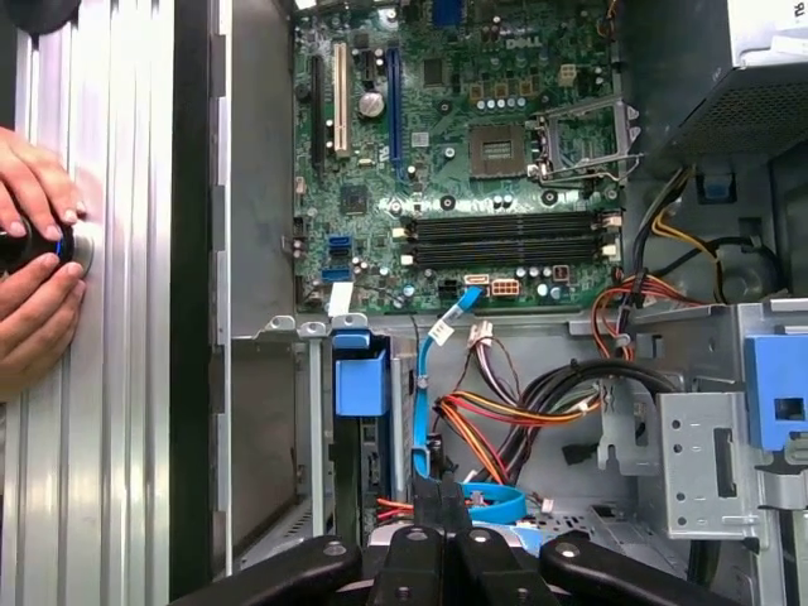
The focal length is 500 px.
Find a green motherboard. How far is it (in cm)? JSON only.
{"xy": [427, 198], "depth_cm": 37.7}
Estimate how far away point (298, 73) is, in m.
0.40
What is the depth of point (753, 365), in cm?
20.0
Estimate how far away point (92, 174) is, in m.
0.43
